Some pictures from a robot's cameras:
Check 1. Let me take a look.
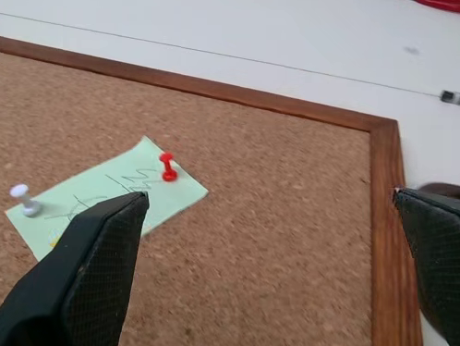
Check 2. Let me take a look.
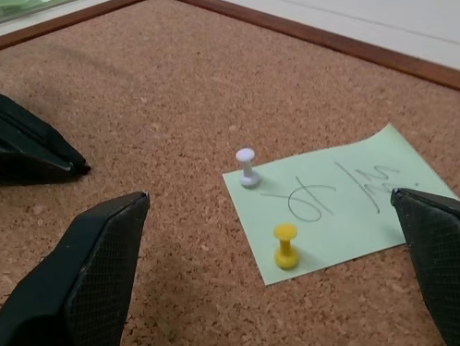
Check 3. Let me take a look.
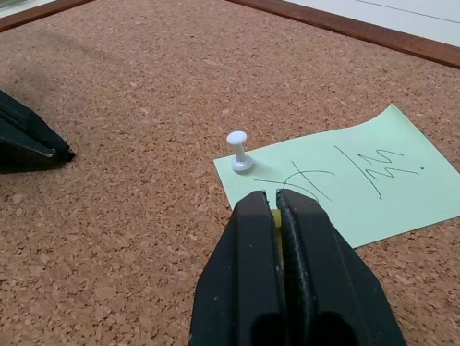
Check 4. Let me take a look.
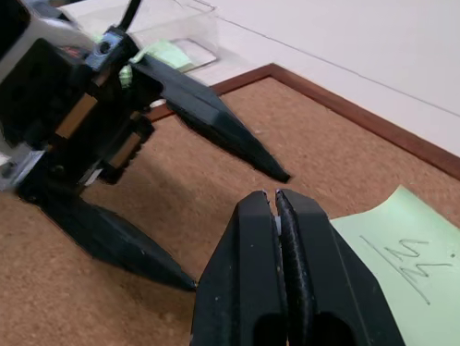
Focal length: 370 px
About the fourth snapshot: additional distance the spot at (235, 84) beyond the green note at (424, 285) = 179mm
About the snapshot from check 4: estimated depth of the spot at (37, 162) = 141mm
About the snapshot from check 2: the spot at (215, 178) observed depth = 140mm
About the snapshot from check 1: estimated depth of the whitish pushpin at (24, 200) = 151mm
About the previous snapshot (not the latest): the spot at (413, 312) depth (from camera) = 88mm
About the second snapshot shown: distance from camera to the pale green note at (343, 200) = 128mm
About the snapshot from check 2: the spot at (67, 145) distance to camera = 142mm
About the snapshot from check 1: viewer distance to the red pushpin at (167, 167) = 175mm
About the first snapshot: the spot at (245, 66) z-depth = 297mm
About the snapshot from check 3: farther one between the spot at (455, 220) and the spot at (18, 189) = the spot at (18, 189)
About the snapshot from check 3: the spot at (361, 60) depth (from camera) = 179mm
